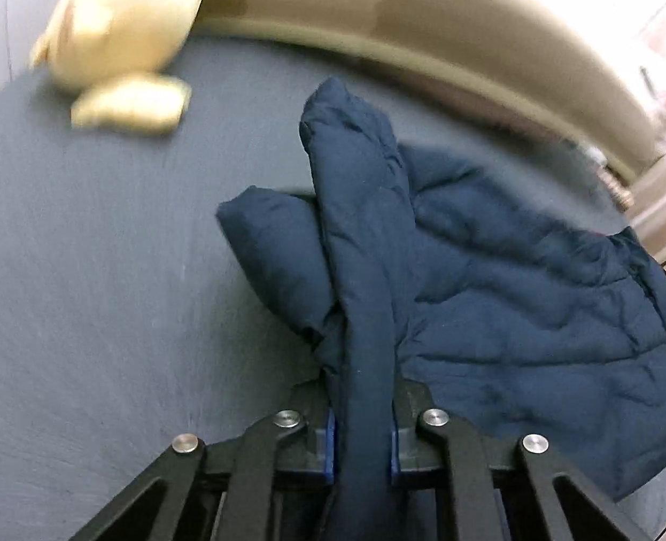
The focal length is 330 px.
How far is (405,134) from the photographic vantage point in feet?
1.467

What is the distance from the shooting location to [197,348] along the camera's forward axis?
0.669ft

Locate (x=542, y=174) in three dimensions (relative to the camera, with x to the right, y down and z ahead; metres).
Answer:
(0.490, -0.229, 0.634)

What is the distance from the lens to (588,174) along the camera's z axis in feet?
2.900

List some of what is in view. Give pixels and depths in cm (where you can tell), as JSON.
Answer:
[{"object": "tan headboard", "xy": [410, 9], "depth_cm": 35.6}, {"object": "navy puffer jacket", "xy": [517, 310]}, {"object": "grey bed", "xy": [62, 277]}, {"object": "yellow plush toy", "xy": [131, 9]}]

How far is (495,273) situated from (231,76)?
0.394m

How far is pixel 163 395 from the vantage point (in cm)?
17.9

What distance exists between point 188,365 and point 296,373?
0.075 metres

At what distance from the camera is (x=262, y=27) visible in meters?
0.382

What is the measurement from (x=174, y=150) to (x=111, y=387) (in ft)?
0.714

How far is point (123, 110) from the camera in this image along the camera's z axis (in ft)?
0.817

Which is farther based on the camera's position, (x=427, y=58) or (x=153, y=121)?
(x=427, y=58)

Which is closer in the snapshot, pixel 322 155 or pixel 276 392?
pixel 322 155

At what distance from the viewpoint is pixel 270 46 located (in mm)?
445

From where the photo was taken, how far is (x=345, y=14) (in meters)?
0.367

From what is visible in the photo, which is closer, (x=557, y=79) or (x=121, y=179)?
(x=121, y=179)

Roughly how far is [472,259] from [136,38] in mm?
368

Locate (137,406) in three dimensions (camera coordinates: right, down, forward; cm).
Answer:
(-12.6, 8.5, 16.9)
